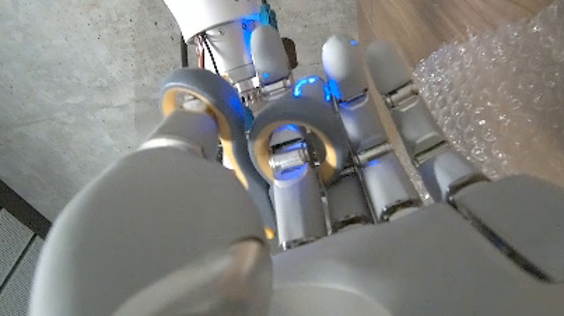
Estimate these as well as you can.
Of pixel (356, 9) and pixel (81, 162), the lower depth value goes to pixel (356, 9).
Depth-wise, pixel (328, 7) exceeds pixel (559, 28) by 71.9 cm.
The image puts pixel (354, 17) at a depth of 89.4 cm.
